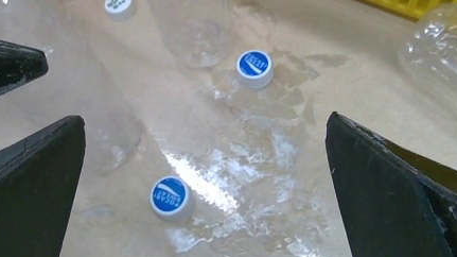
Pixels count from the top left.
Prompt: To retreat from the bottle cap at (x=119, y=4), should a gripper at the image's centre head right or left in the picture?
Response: Right.

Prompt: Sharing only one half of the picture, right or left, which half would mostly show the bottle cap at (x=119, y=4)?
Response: Left.

